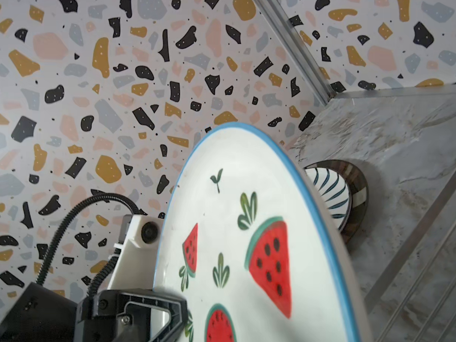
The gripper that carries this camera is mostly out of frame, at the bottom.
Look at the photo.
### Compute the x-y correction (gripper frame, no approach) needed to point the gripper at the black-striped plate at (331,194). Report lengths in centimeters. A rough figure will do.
17 to the right and 10 down

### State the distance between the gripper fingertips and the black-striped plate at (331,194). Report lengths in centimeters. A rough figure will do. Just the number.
37

